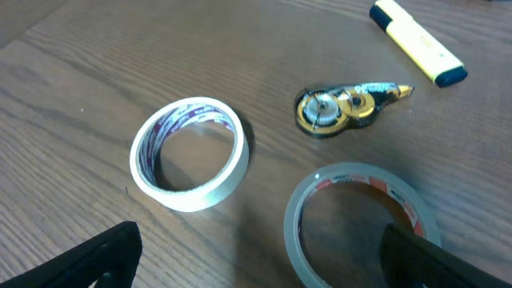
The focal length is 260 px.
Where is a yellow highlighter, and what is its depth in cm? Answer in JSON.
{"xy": [438, 62], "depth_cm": 21.8}
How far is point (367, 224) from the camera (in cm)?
17.3
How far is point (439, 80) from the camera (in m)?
0.21
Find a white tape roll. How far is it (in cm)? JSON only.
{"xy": [196, 109], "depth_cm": 22.7}
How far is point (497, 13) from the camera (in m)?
0.25
